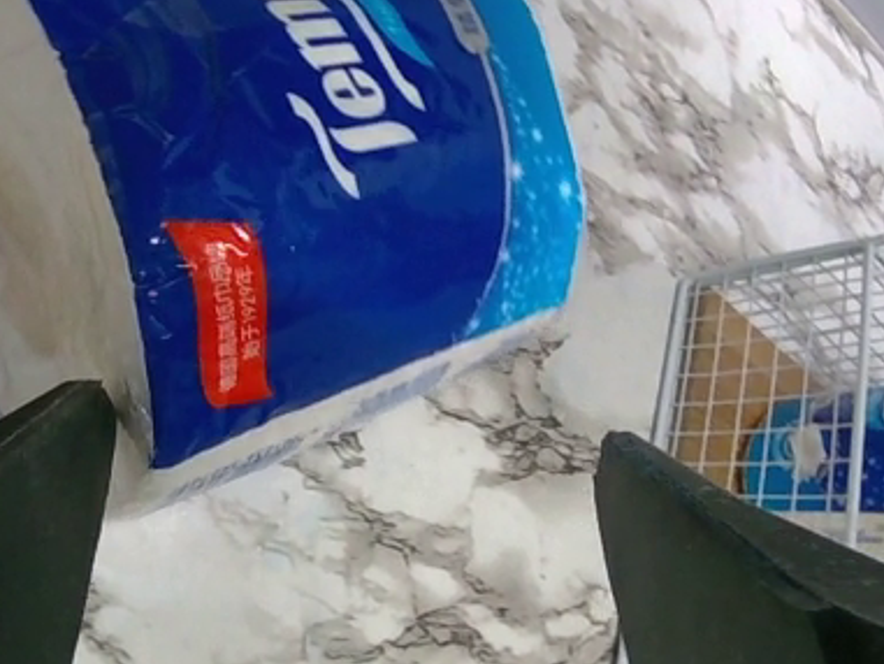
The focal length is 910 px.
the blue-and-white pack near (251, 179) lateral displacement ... left by 14 millimetres
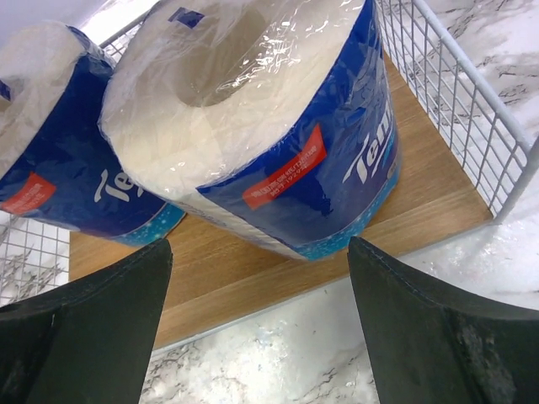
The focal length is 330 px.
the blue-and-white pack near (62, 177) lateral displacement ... left by 95 millimetres
